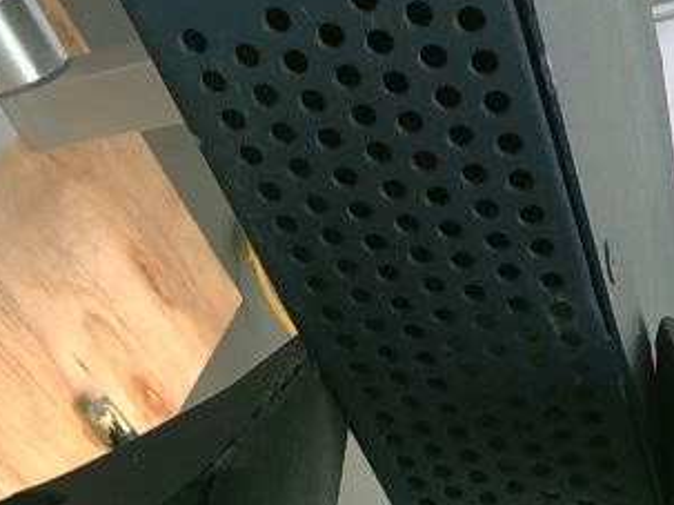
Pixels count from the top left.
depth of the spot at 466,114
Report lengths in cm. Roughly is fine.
10 centimeters
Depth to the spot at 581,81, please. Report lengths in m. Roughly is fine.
0.11 meters
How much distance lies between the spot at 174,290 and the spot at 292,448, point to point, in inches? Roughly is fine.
17 inches
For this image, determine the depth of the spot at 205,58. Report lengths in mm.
100 millimeters
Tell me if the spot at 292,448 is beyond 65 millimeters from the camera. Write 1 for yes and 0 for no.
1
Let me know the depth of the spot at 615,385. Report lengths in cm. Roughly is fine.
11 centimeters
